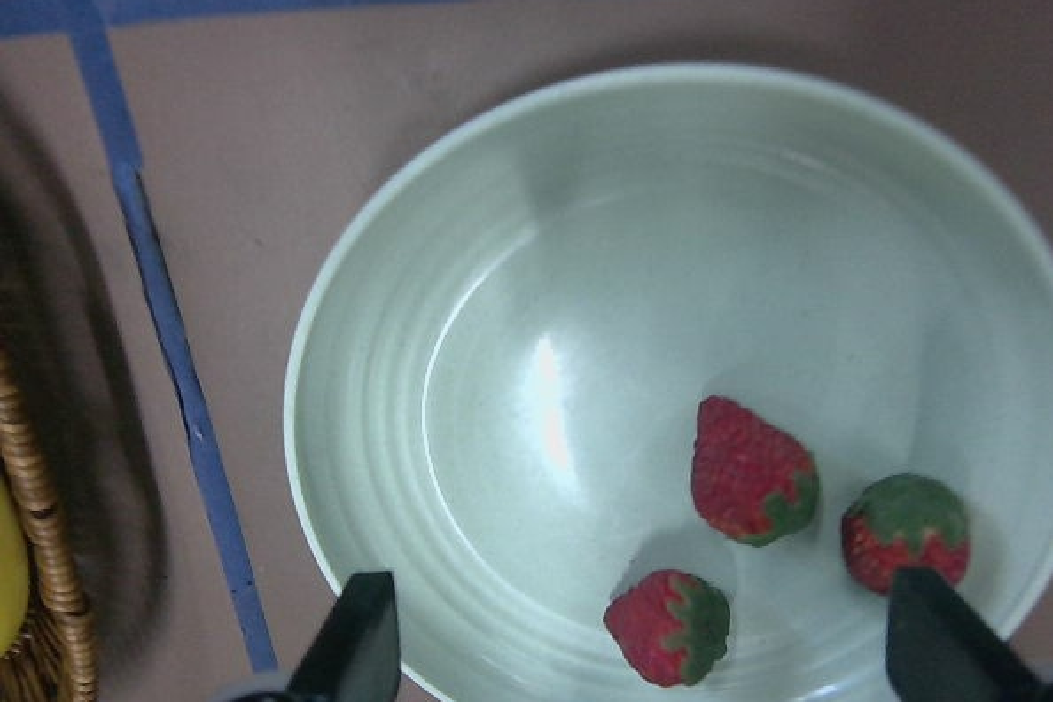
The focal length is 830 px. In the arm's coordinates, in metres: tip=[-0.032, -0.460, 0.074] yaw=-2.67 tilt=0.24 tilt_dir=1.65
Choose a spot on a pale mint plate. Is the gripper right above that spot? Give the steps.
Pale mint plate: pixel (635, 241)
Spot straight below the gripper: (653, 428)
Offset right in the image: about -0.005 m
Offset up in the image: about 0.052 m
Image right, in the arm's axes = (cos(yaw), sin(yaw)) = (cos(-2.67), sin(-2.67)) = (-0.891, -0.454)
Image up, in the arm's axes = (-sin(yaw), cos(yaw)) = (0.454, -0.891)
Move = offset right * image right + offset up * image up = -0.005 * (-0.891, -0.454) + 0.052 * (0.454, -0.891) = (0.028, -0.044) m
Target = tip + move = (-0.032, -0.460) + (0.028, -0.044) = (-0.004, -0.504) m
Distance to move = sqrt(0.028^2 + (-0.044)^2) = 0.052 m
Lined up (within 0.02 m)? 0.052 >= 0.02, so no
